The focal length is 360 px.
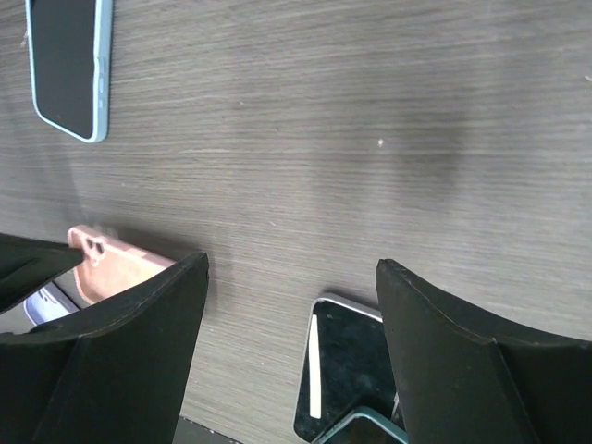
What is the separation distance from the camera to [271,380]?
301 millimetres

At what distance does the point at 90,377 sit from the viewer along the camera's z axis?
0.067 meters

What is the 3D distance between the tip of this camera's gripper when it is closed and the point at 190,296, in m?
0.043

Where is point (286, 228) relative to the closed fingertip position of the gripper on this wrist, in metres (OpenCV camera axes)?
(-0.005, -0.013, 0.097)

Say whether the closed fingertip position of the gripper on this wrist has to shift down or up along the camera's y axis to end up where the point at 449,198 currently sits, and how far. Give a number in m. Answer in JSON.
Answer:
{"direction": "up", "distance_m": 0.031}

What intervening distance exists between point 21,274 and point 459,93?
35.0cm

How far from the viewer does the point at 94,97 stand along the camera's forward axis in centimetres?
27.0

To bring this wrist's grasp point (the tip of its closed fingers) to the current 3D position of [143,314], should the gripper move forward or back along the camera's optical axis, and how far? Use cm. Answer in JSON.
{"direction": "back", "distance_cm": 6.0}

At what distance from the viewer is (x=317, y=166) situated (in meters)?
0.222

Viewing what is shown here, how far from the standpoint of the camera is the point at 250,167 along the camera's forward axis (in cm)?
24.3

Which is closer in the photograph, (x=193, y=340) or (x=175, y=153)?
(x=193, y=340)

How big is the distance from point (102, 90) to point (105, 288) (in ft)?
0.567

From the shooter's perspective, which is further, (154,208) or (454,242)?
(154,208)

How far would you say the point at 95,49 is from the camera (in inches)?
10.02

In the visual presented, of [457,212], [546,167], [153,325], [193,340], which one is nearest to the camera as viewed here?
[153,325]

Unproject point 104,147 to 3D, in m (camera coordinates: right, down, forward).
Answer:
(-0.160, -0.062, 0.299)

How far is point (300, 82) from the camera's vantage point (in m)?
0.210

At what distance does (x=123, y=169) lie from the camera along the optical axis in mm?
298

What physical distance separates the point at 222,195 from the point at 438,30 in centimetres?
16.7

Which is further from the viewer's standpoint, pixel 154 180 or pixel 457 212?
pixel 154 180

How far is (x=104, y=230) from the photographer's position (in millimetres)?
335

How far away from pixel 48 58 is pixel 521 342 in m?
0.350

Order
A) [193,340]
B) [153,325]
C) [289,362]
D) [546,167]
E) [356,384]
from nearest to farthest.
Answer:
1. [153,325]
2. [193,340]
3. [546,167]
4. [356,384]
5. [289,362]

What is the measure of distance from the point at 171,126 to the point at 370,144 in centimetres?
14.6

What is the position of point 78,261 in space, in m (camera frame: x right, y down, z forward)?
(-0.202, 0.037, 0.331)

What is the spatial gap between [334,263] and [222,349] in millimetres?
145

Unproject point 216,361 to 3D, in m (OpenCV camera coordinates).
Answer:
(-0.072, 0.125, 0.324)
